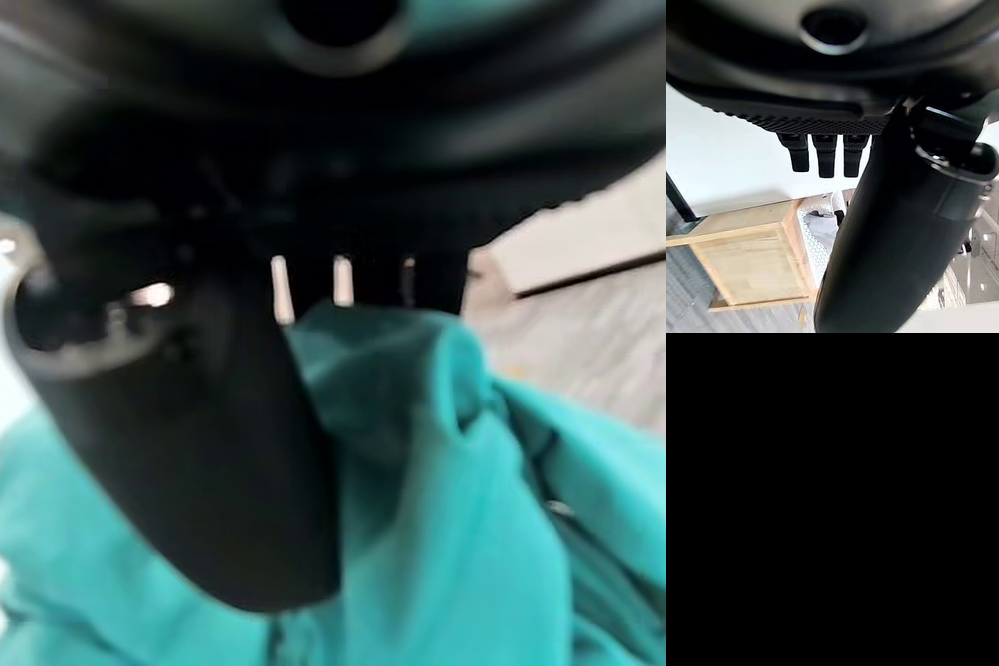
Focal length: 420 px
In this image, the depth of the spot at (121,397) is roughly 58 mm.
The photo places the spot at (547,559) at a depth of 68 mm.
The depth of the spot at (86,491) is 107 mm.
